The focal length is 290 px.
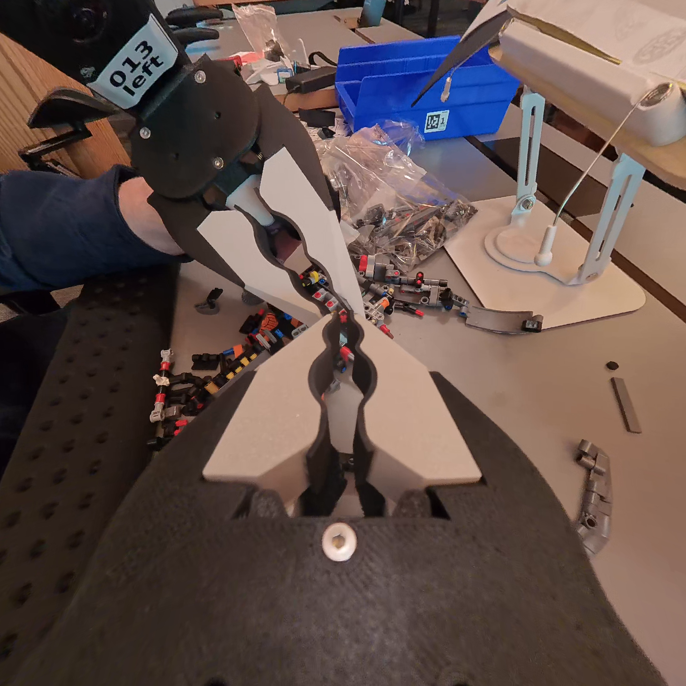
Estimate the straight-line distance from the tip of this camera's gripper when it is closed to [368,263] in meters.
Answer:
0.178

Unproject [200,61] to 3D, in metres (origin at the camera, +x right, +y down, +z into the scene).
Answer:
(-0.072, -0.142, 0.146)

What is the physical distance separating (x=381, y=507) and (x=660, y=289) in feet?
1.224

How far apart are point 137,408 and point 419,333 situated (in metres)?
0.257

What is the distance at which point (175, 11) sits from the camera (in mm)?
1283

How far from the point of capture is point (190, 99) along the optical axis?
14.7 cm

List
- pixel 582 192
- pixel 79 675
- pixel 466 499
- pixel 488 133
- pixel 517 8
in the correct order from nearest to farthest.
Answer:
pixel 79 675 < pixel 466 499 < pixel 517 8 < pixel 582 192 < pixel 488 133

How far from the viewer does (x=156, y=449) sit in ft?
0.741

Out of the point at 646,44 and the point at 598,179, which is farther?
the point at 598,179

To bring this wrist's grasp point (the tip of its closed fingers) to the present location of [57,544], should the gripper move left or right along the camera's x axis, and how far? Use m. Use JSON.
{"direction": "left", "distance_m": 0.177}

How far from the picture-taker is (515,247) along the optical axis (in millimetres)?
340

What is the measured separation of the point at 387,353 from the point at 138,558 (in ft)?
0.266

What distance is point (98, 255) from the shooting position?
0.960 feet

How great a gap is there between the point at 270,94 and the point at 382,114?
43.9cm

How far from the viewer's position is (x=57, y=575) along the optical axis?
0.556ft

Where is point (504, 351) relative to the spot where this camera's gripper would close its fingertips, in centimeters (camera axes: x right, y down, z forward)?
(15.2, 2.2, 11.9)

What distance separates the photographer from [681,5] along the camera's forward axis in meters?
0.158

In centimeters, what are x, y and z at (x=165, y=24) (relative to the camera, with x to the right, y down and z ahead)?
(-7.8, -13.9, 12.6)

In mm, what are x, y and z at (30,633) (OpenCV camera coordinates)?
(-169, 157, 155)

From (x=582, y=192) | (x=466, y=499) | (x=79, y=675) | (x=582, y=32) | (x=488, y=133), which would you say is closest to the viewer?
(x=79, y=675)

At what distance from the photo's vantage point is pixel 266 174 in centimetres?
15.0

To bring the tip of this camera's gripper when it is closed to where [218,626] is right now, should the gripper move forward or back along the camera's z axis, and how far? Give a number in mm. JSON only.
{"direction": "back", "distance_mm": 112}

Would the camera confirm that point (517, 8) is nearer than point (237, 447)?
No

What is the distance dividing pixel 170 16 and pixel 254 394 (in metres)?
2.018

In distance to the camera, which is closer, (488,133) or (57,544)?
(57,544)

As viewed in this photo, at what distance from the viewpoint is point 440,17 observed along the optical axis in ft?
10.603

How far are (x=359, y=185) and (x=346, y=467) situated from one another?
348mm
